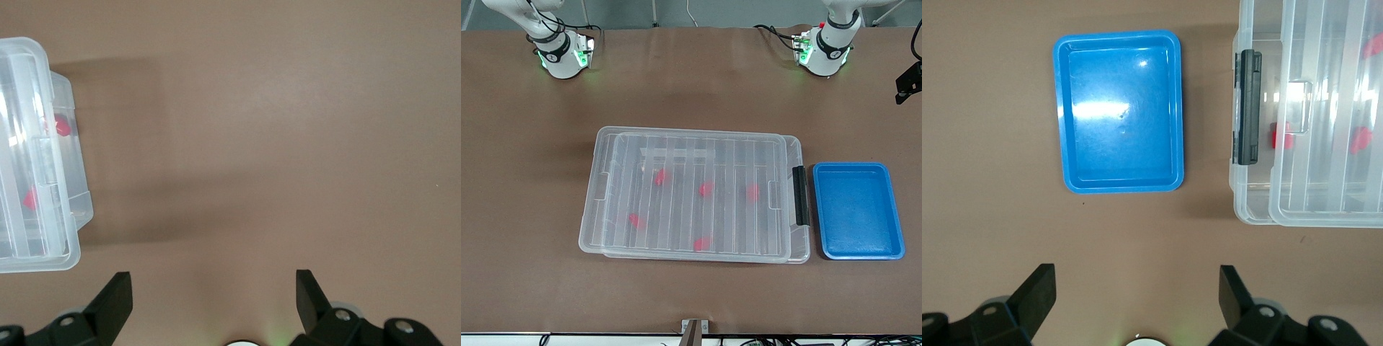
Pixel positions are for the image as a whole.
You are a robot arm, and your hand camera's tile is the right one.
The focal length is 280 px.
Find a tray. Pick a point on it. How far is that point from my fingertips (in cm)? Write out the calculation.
Where the fingertips would meet: at (1137, 281), depth ≈ 16.4 cm
Tray: at (1120, 123), depth ≈ 61.8 cm
Forward = object depth - fingertip depth = 61.8 - 16.4 = 45.4 cm
Right of the fingertips ≈ -6.5 cm
Down from the fingertips ≈ -18.0 cm
Total distance = √(forward² + right² + down²) = √(45.4² + (-6.5)² + (-18.0)²) = 49.3 cm
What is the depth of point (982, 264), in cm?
68.3
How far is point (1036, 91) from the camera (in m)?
0.611
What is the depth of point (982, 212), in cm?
66.0
